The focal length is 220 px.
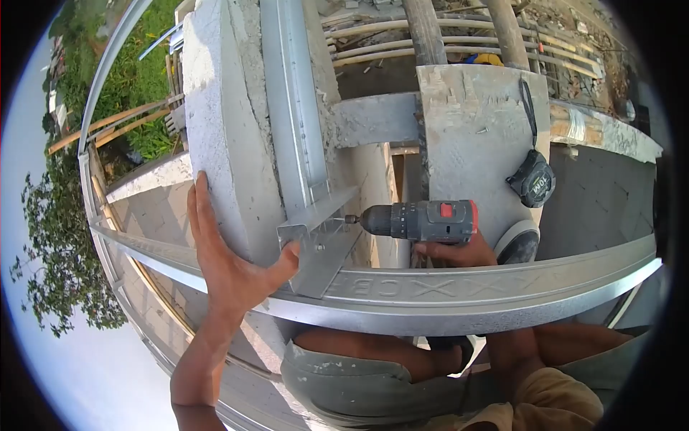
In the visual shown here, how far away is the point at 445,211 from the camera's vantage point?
238 millimetres

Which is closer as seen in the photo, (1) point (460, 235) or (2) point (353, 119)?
(1) point (460, 235)

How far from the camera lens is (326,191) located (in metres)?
0.31

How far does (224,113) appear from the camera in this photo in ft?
0.62

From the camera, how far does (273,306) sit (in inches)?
8.86

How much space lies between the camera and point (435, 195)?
1.121 feet

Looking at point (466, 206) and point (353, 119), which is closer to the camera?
point (466, 206)

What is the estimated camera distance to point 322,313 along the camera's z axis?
0.656 feet

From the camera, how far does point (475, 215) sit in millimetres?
221

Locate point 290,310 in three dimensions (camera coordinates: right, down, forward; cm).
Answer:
(-4.7, 10.9, 21.6)

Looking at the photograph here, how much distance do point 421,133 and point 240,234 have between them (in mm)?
311

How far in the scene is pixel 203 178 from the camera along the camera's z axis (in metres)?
0.21

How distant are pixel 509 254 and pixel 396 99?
0.36 meters

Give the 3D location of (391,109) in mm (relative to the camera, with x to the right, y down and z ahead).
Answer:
(106, -184, 370)

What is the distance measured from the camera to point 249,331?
27.1 cm

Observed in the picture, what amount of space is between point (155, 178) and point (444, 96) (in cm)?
103.9

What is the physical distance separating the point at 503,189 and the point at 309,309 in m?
0.36

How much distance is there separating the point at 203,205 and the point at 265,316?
0.15 meters

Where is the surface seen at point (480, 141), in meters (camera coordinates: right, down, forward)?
(0.231, -0.106, 0.281)

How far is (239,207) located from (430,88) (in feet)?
0.98
